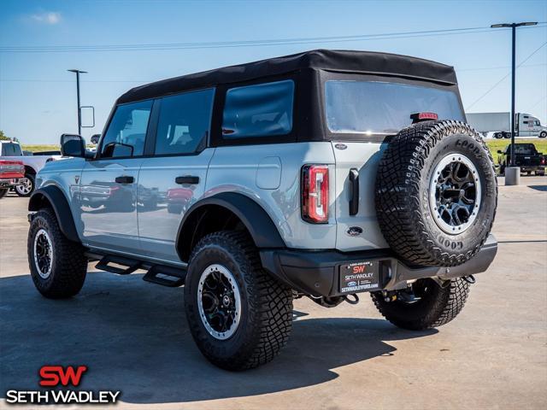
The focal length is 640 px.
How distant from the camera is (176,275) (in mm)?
5023

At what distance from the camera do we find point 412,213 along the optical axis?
3.78m

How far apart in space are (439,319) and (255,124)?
2.24 metres

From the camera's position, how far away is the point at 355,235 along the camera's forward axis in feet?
13.1

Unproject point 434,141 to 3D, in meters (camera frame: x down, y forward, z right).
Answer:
(-0.38, 3.86, 0.97)

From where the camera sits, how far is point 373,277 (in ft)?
13.1

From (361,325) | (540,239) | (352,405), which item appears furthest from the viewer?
(540,239)

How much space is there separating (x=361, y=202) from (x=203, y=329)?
4.64 ft

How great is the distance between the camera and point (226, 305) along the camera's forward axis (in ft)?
14.2

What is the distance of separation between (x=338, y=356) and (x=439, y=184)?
1.53 m

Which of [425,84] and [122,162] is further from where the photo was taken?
[122,162]

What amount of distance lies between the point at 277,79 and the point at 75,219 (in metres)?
3.00

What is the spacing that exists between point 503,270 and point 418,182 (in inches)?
191

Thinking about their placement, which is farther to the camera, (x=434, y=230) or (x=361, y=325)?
(x=361, y=325)

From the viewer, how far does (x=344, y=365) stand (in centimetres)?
448

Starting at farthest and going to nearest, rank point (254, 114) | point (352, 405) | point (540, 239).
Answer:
point (540, 239) > point (254, 114) > point (352, 405)

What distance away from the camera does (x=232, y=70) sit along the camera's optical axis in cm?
472

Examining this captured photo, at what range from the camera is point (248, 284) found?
4082mm

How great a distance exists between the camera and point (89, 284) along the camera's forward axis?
24.2 feet

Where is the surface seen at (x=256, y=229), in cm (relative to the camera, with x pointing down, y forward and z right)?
(15, 407, -11)

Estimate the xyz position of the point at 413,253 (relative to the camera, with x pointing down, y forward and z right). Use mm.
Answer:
(294, 3910, 849)

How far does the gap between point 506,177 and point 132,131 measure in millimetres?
23403
